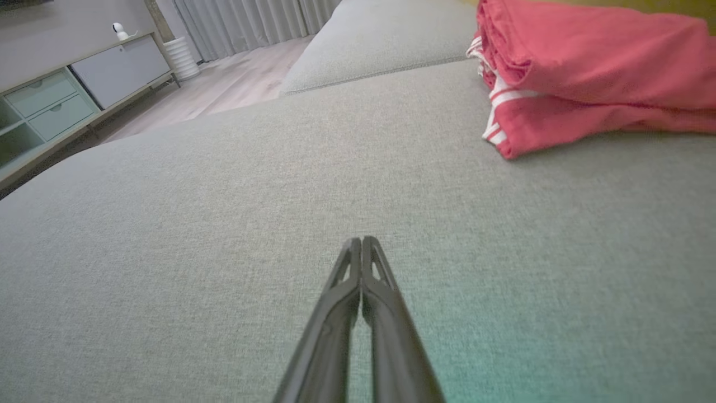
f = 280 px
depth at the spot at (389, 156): 22 cm
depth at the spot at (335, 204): 19 cm
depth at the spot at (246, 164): 25 cm
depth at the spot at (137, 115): 225 cm
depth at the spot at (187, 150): 31 cm
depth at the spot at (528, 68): 16 cm
